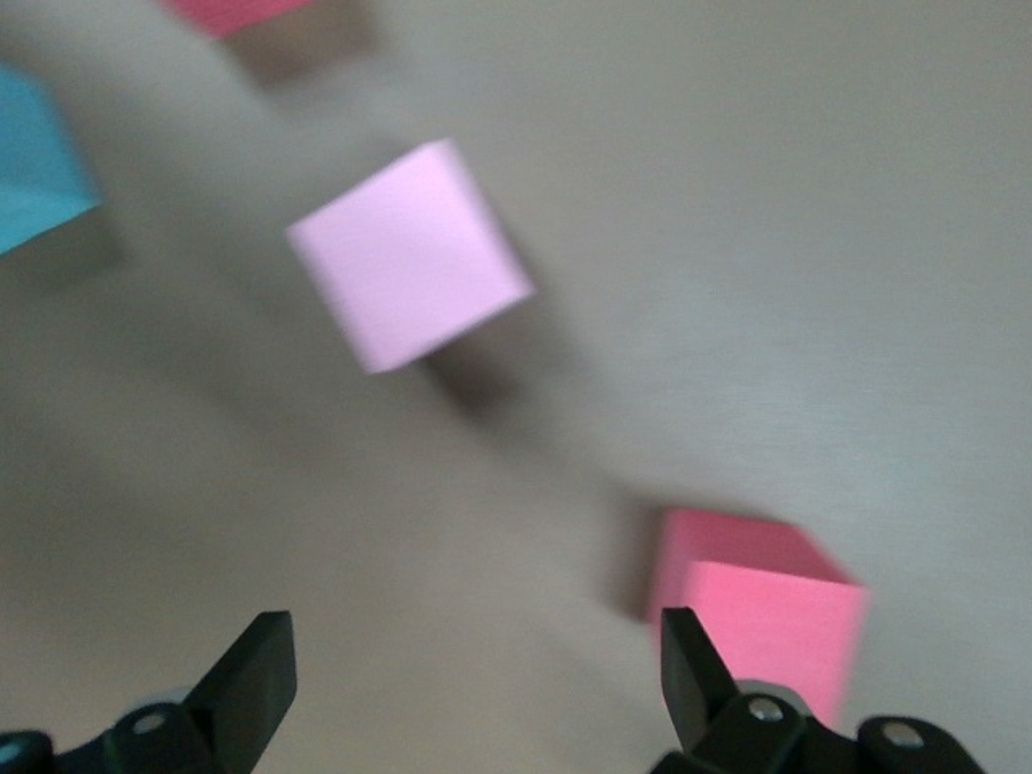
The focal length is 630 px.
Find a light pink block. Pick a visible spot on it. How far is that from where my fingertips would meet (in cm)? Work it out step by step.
Where the fingertips would meet: at (478, 616), depth ≈ 16.4 cm
Light pink block: at (407, 257), depth ≈ 21.3 cm
Ahead = object depth - fingertip depth = 21.3 - 16.4 = 4.9 cm
Right of the fingertips ≈ -2.8 cm
Down from the fingertips ≈ -10.5 cm
Distance = √(ahead² + right² + down²) = √(4.9² + (-2.8)² + (-10.5)²) = 11.9 cm
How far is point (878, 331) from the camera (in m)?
0.263
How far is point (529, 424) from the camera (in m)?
0.279
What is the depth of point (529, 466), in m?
0.282
